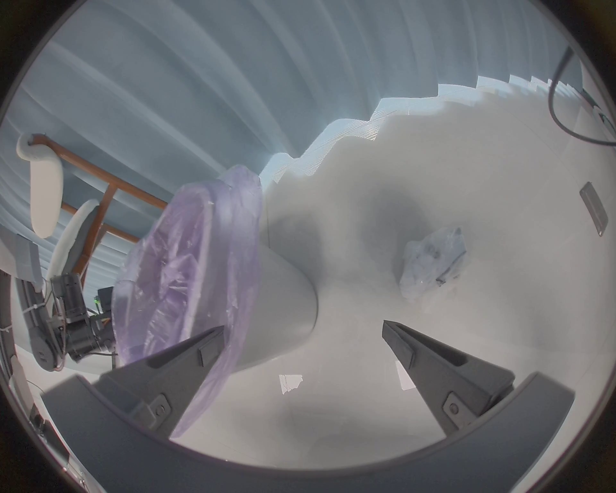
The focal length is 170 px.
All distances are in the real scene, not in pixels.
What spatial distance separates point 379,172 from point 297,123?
25.0cm

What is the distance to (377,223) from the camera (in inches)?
11.38

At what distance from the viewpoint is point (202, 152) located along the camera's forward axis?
35.5 centimetres

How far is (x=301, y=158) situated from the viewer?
0.47 meters

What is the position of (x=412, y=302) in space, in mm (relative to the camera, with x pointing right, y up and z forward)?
(155, -82, 213)

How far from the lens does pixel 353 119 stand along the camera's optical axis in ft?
1.31

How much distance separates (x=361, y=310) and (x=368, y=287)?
41 mm

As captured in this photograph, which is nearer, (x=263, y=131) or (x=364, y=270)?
(x=364, y=270)

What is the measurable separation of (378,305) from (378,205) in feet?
0.60

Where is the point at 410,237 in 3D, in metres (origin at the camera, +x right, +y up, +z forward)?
(0.174, 0.017, 0.251)

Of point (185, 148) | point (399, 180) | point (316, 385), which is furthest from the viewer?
point (185, 148)

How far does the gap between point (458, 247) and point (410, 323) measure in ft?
0.44

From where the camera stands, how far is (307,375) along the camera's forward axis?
0.832 feet

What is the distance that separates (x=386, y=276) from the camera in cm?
25.2

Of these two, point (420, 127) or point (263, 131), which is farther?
point (263, 131)

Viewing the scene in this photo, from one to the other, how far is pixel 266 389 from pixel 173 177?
62.7cm

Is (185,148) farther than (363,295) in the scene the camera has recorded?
Yes

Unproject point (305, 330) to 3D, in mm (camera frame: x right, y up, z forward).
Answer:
(-3, -139, 259)

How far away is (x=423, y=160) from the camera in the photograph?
279mm

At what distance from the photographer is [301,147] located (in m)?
0.42

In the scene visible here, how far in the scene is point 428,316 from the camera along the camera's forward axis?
0.20 metres

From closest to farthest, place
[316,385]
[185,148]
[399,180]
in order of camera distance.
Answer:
[316,385] → [399,180] → [185,148]

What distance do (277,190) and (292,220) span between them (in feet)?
0.45
